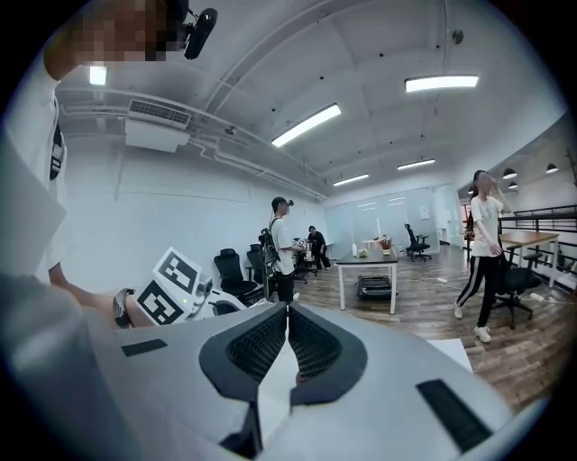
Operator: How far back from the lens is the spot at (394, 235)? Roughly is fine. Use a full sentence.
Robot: The range from the camera to the spot at (394, 235) is 416 cm.
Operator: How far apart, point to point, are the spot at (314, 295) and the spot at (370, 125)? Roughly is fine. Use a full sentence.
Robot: The estimated distance from the spot at (370, 125) to the spot at (314, 295) is 417 cm.
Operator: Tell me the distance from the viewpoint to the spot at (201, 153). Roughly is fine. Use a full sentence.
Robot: The estimated depth of the spot at (201, 153) from the camera is 184 cm.
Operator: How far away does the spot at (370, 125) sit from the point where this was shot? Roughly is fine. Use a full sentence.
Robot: The estimated depth of the spot at (370, 125) from the camera is 254 cm.
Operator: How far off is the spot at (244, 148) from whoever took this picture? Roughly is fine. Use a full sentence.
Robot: The z-distance from the camera to the spot at (244, 148) is 287 cm.
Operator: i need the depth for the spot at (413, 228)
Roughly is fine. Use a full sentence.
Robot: From where the picture was taken, the spot at (413, 228) is about 375 cm away.
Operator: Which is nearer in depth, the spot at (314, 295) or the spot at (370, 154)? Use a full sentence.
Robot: The spot at (314, 295) and the spot at (370, 154) differ in depth, and the closer of them is the spot at (314, 295).
